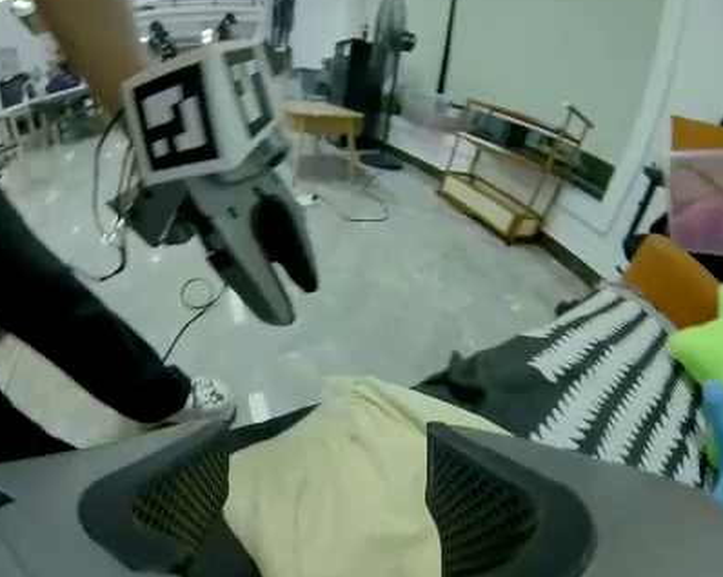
Query: What's the depth of the shorts at pixel (340, 536) in this frame? No need to be exact.
Result: Approx. 148 mm.
Query: The point at (315, 44) — depth? No need to be exact.
Result: Approx. 2884 mm.
Query: Which one is more distant from the lens: the point at (440, 66) or the point at (162, 102)?
Result: The point at (440, 66).
Query: Which one's nearer, the point at (378, 120) or the point at (427, 225)?
Result: The point at (427, 225).
Query: So how far away from us is the point at (218, 46) in this picture? No need to be exact.
Result: Approx. 97 mm.
Query: What is the true 3D distance from the shorts at pixel (340, 536) to the point at (427, 225)? No need to be exact.
Result: Approx. 1454 mm.
Query: Give the depth of the point at (364, 516) relative to the camera. No need to be exact.
Result: Approx. 162 mm.
